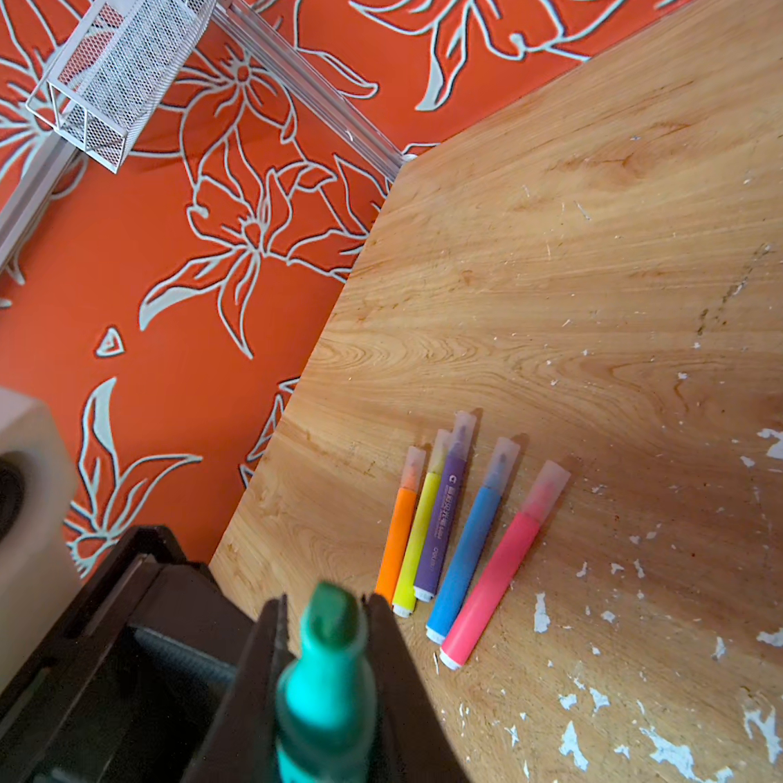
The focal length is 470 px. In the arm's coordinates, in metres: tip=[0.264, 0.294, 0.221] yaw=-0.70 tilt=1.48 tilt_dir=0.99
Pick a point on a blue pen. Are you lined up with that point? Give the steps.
Blue pen: at (476, 528)
Spot straight below the gripper: (320, 620)
Offset right in the picture ≈ -0.074 m, after correcting for the viewing angle (in raw pixels, the point is right of the landing spot)
Offset up in the picture ≈ 0.143 m
Picture right, in the arm's axes = (cos(yaw), sin(yaw)) = (cos(-0.70), sin(-0.70)) = (0.765, -0.644)
Picture up, in the arm's axes = (-sin(yaw), cos(yaw)) = (0.644, 0.765)
Move = offset right × picture right + offset up × picture up = -0.074 × (0.765, -0.644) + 0.143 × (0.644, 0.765) = (0.035, 0.157) m
Target = tip + move = (0.264, 0.294) + (0.035, 0.157) = (0.299, 0.451) m
Distance to move = √(0.035² + 0.157²) = 0.161 m
Lined up (within 0.02 m)? 0.161 ≥ 0.02, so no
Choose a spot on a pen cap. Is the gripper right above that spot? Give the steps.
Pen cap: at (504, 452)
Spot straight below the gripper: (320, 620)
Offset right in the picture ≈ -0.036 m, after correcting for the viewing angle (in raw pixels, the point is right of the landing spot)
Offset up in the picture ≈ 0.179 m
Picture right, in the arm's axes = (cos(yaw), sin(yaw)) = (cos(-0.70), sin(-0.70)) = (0.765, -0.644)
Picture up, in the arm's axes = (-sin(yaw), cos(yaw)) = (0.644, 0.765)
Move = offset right × picture right + offset up × picture up = -0.036 × (0.765, -0.644) + 0.179 × (0.644, 0.765) = (0.088, 0.160) m
Target = tip + move = (0.264, 0.294) + (0.088, 0.160) = (0.352, 0.454) m
Distance to move = √(0.088² + 0.160²) = 0.183 m
Lined up (within 0.02 m)? 0.183 ≥ 0.02, so no
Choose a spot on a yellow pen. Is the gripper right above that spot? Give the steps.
Yellow pen: at (407, 605)
Spot straight below the gripper: (320, 620)
Offset right in the picture ≈ -0.147 m, after correcting for the viewing angle (in raw pixels, the point is right of the landing spot)
Offset up in the picture ≈ 0.126 m
Picture right, in the arm's axes = (cos(yaw), sin(yaw)) = (cos(-0.70), sin(-0.70)) = (0.765, -0.644)
Picture up, in the arm's axes = (-sin(yaw), cos(yaw)) = (0.644, 0.765)
Move = offset right × picture right + offset up × picture up = -0.147 × (0.765, -0.644) + 0.126 × (0.644, 0.765) = (-0.031, 0.191) m
Target = tip + move = (0.264, 0.294) + (-0.031, 0.191) = (0.233, 0.485) m
Distance to move = √((-0.031)² + 0.191²) = 0.193 m
Lined up (within 0.02 m)? 0.193 ≥ 0.02, so no
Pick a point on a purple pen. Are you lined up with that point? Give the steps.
Purple pen: at (454, 473)
Spot straight below the gripper: (320, 620)
Offset right in the picture ≈ -0.079 m, after correcting for the viewing angle (in raw pixels, the point is right of the landing spot)
Offset up in the picture ≈ 0.192 m
Picture right, in the arm's axes = (cos(yaw), sin(yaw)) = (cos(-0.70), sin(-0.70)) = (0.765, -0.644)
Picture up, in the arm's axes = (-sin(yaw), cos(yaw)) = (0.644, 0.765)
Move = offset right × picture right + offset up × picture up = -0.079 × (0.765, -0.644) + 0.192 × (0.644, 0.765) = (0.063, 0.198) m
Target = tip + move = (0.264, 0.294) + (0.063, 0.198) = (0.327, 0.492) m
Distance to move = √(0.063² + 0.198²) = 0.208 m
Lined up (within 0.02 m)? 0.208 ≥ 0.02, so no
